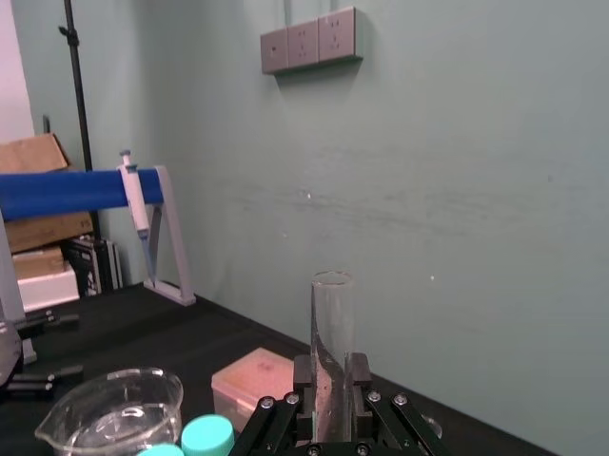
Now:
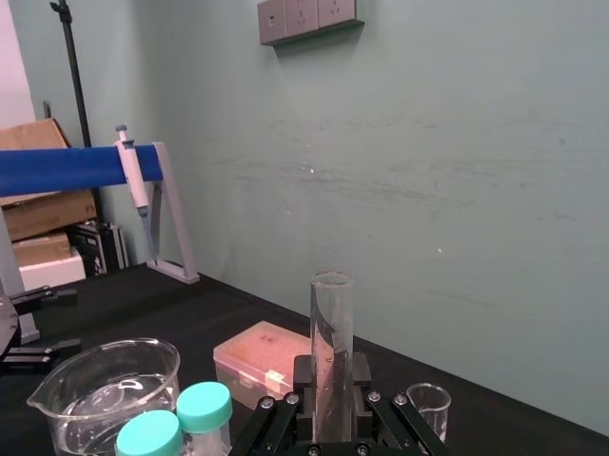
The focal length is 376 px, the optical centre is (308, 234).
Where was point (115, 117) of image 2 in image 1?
[117, 137]
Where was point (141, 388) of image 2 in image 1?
[143, 415]
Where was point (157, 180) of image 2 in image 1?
[158, 203]
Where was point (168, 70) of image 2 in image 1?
[171, 93]
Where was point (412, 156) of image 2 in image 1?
[407, 186]
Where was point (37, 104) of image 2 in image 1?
[36, 118]
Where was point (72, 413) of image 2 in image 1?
[76, 443]
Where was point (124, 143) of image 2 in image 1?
[127, 168]
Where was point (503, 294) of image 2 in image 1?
[494, 322]
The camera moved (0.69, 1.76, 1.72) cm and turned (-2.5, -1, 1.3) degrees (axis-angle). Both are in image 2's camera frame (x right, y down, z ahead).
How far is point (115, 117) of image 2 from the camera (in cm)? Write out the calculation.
Match in image 1: (117, 137)
Lens distortion: small
Without the rotation = (117, 137) rotated by (2.5, 1, -1.3) degrees = (121, 125)
Parallax in y = 125 - 117 = 8 px, too small to triangulate
Estimated depth ≈ 153.2 cm
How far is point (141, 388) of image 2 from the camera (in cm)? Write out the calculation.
Match in image 1: (143, 415)
Lens distortion: small
Without the rotation = (143, 415) rotated by (2.5, 1, -1.3) degrees = (158, 397)
Parallax in x = 158 - 141 = 17 px
Pixels from centre = 158 - 308 = -150 px
Depth = (focal length * move right - pixels from centre * move ahead) / parallax = (376 * 0.69 - (-150) * 1.72) / 17 = (259.44 - (-258)) / 17 = 517.44 / 17 = 30.4 cm
